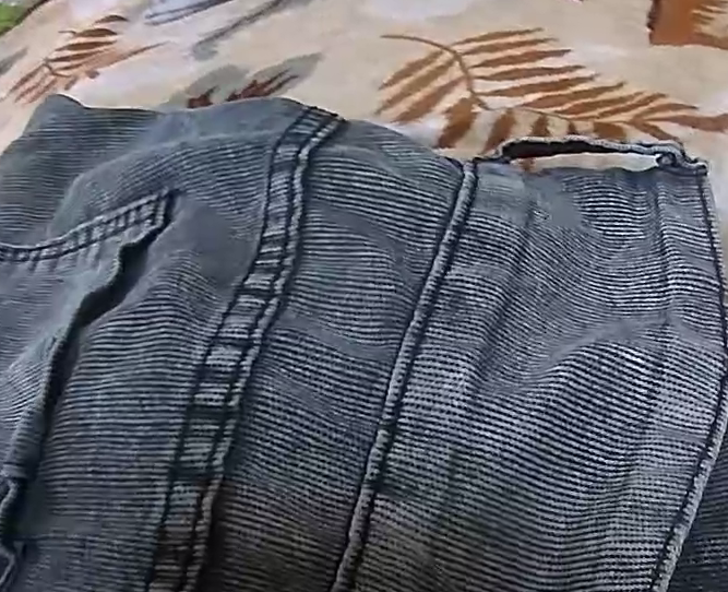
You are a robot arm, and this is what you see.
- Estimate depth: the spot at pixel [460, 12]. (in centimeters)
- About 36.7 centimeters.
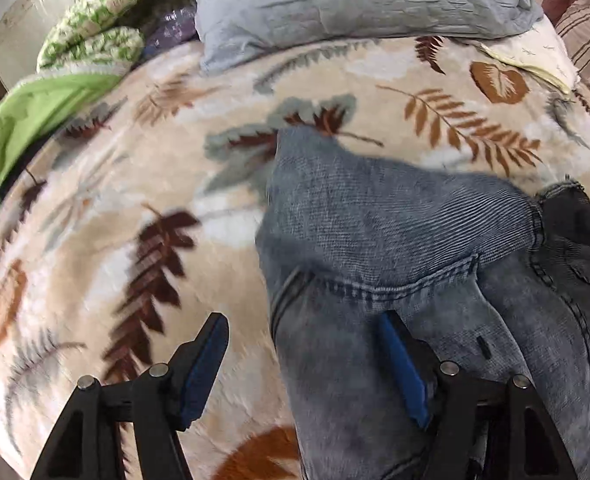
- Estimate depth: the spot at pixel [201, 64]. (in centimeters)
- About 35.1 centimeters.
